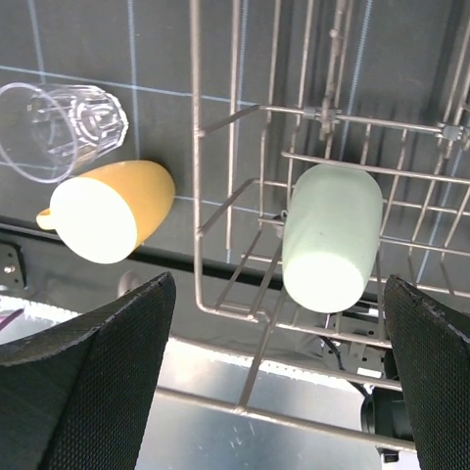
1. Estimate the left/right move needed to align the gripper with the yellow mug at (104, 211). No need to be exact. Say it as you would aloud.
fifteen centimetres left
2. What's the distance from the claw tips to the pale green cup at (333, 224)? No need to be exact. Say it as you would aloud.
eleven centimetres
